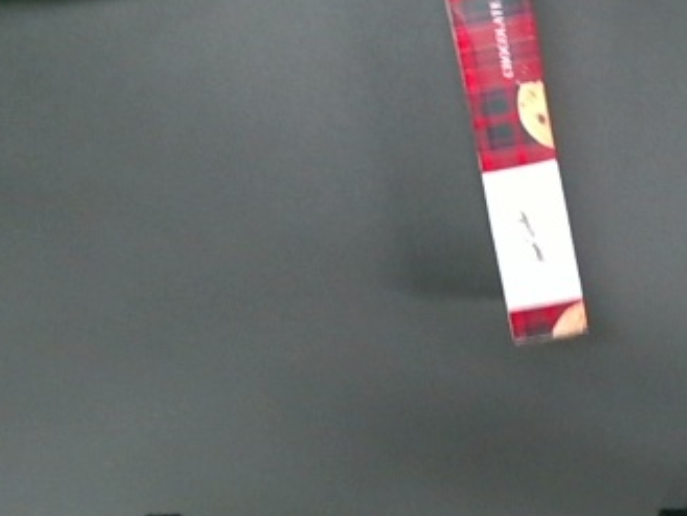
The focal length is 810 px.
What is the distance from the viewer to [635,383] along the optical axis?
0.493 metres

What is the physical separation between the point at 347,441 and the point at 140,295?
157 mm

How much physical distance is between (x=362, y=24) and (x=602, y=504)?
1.118ft

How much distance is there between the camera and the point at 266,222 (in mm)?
495

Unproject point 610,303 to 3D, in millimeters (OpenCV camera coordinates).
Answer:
(164, 28, 480)

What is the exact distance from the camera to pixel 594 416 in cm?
50.3

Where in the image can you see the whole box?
(506, 99)

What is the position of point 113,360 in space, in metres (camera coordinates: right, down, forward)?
(-0.140, 0.064, 0.533)

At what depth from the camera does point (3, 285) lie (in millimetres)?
528

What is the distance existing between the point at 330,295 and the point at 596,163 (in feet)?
0.584

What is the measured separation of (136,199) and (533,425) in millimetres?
280

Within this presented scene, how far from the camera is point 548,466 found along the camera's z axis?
51.6 centimetres

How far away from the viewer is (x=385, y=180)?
0.479 metres

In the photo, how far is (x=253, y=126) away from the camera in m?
0.480

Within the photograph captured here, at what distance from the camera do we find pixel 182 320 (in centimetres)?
51.9
